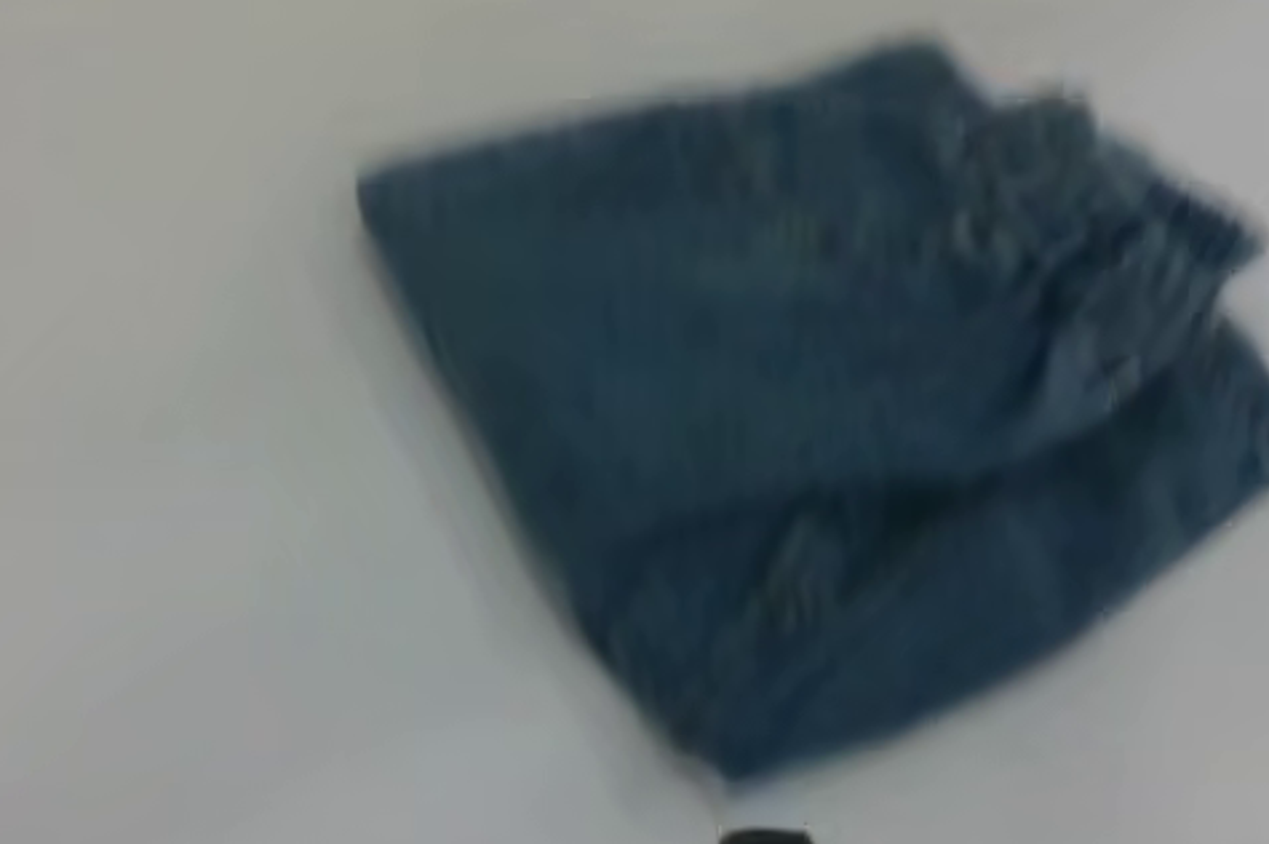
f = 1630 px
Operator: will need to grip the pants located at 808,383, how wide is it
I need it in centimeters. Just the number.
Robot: 24.6
